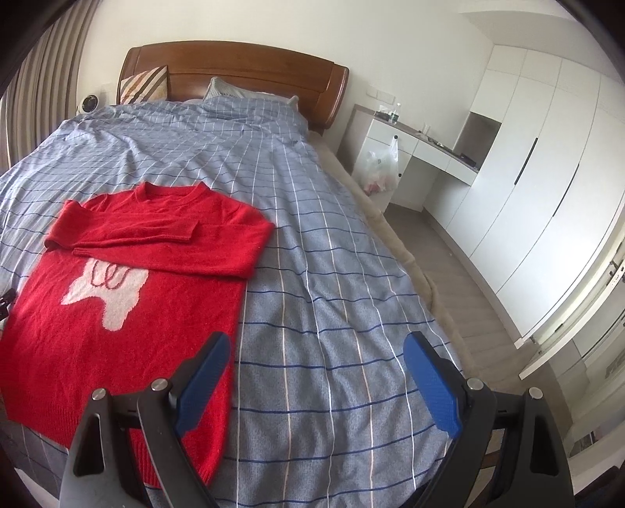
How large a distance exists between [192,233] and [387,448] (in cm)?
38.9

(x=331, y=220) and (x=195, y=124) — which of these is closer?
(x=331, y=220)

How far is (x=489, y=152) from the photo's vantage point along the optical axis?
4.907ft

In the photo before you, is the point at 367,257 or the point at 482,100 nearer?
the point at 367,257

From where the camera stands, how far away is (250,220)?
409 millimetres

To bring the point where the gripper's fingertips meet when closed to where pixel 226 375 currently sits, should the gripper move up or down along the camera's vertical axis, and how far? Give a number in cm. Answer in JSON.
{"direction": "down", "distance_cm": 6.9}

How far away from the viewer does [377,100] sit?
158.3 centimetres

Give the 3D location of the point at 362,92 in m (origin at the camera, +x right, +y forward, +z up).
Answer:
(0.364, 1.525, 1.410)

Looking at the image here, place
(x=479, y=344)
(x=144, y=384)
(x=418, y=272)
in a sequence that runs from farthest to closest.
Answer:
(x=479, y=344), (x=418, y=272), (x=144, y=384)

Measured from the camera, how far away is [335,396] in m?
0.23

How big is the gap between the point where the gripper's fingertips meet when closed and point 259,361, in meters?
0.14

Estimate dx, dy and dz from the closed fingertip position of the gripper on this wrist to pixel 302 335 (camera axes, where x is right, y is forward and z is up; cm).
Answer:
(-1.8, 15.0, -4.3)

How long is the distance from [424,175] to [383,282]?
216.9 cm

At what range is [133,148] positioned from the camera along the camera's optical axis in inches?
20.33

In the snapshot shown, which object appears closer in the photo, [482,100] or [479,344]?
[479,344]

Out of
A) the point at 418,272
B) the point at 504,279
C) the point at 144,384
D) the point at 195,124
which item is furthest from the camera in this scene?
the point at 504,279

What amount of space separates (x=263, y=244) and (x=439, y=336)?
31.2 cm

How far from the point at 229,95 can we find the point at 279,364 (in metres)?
1.59

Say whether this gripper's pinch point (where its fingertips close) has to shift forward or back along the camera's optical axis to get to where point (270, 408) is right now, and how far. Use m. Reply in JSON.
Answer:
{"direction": "forward", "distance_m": 0.073}

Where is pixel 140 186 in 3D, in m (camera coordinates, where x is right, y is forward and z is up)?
(-0.355, 0.367, 0.165)

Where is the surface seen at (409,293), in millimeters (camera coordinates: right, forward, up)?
(153, 378, -41)

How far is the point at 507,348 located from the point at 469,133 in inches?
78.17

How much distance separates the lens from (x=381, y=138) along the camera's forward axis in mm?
1407

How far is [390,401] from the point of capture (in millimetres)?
231

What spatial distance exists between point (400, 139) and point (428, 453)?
67.66 inches

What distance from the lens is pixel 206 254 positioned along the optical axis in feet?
1.03

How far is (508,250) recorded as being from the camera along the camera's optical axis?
136.8 cm
